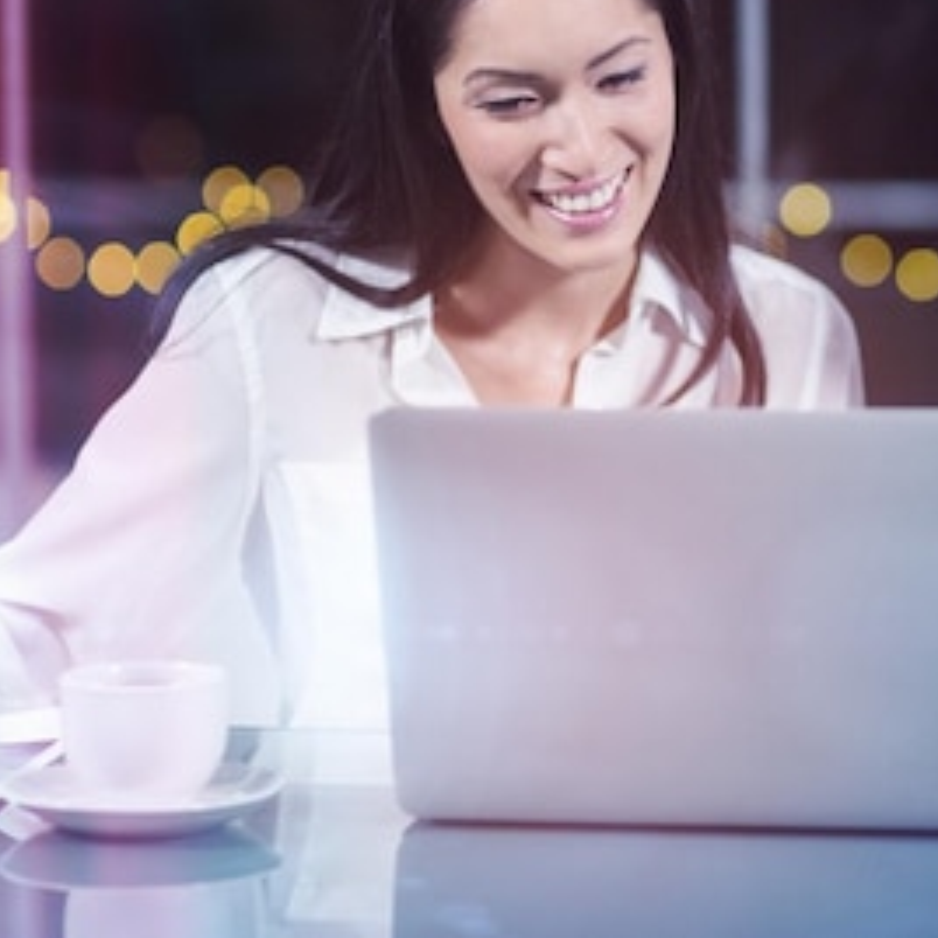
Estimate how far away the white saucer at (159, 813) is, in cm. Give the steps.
Endpoints: (4, 794), (276, 796)
True size ≈ 14.8 cm
Size in pixels = sqrt((276 - 4)^2 + (796 - 794)^2) = 272 px
Focal length ≈ 5810 px
Distance = focal length * true size / size in pixels = 5810 * 14.8 / 272 = 316.1 cm
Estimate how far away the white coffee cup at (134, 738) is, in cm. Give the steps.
Endpoints: (61, 723), (229, 723)
True size ≈ 9.2 cm
Size in pixels = 229 - 61 = 168 px
Distance = focal length * true size / size in pixels = 5810 * 9.2 / 168 = 318.2 cm
